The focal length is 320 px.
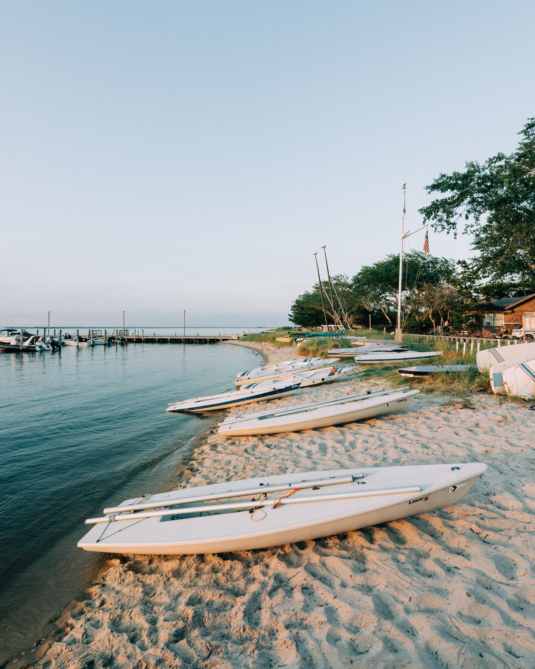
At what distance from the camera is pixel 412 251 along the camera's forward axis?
143 ft

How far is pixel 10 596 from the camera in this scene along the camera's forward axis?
138 inches

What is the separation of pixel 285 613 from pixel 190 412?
28.8ft

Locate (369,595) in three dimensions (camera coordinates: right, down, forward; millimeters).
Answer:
(844, 2164, 2688)

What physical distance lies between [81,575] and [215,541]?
6.06 ft

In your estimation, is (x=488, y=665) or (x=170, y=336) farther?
(x=170, y=336)

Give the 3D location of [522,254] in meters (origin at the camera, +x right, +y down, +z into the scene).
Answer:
(13.96, -4.37, 17.77)

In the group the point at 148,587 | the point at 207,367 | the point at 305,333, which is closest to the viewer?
the point at 148,587

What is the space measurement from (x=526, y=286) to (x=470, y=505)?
23266mm

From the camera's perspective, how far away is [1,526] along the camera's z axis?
4.89 metres

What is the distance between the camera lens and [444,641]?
2176mm

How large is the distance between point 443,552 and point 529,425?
401 centimetres

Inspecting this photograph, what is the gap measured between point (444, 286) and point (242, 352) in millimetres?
24209

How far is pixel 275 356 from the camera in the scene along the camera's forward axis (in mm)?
29156

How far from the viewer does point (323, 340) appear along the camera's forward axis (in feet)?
80.4

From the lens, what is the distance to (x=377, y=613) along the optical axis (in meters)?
2.52

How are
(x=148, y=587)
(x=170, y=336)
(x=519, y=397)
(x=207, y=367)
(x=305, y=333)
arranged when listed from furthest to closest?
1. (x=170, y=336)
2. (x=305, y=333)
3. (x=207, y=367)
4. (x=519, y=397)
5. (x=148, y=587)

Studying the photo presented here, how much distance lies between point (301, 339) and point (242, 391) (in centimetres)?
2285

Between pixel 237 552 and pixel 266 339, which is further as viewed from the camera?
pixel 266 339

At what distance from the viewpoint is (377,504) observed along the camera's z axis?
10.4ft

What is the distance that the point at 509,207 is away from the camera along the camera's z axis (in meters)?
16.5

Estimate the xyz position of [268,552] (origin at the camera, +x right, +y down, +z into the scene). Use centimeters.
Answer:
(1, 232, 345)

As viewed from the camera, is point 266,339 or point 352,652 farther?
point 266,339
